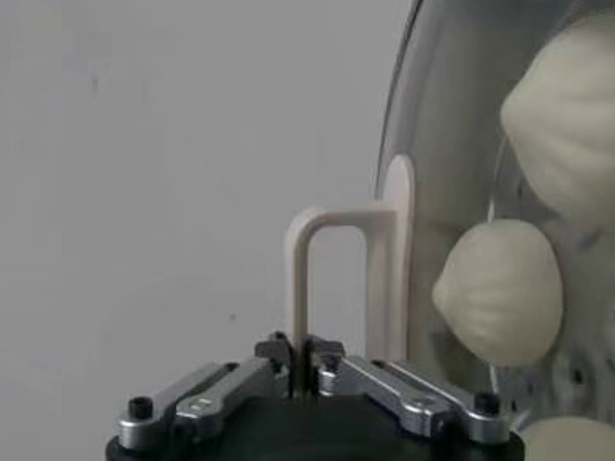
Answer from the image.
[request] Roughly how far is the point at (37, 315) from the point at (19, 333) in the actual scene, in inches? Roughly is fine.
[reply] Somewhere around 1 inch.
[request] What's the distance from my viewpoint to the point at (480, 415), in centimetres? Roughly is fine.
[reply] It's 16 centimetres away.
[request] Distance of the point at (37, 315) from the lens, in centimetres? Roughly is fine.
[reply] The depth is 48 centimetres.
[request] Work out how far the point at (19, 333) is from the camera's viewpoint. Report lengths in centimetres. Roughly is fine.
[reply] Depth: 48 centimetres.
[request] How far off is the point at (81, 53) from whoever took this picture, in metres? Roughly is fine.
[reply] 0.47 metres from the camera.
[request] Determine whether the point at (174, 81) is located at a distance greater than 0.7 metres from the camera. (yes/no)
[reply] no
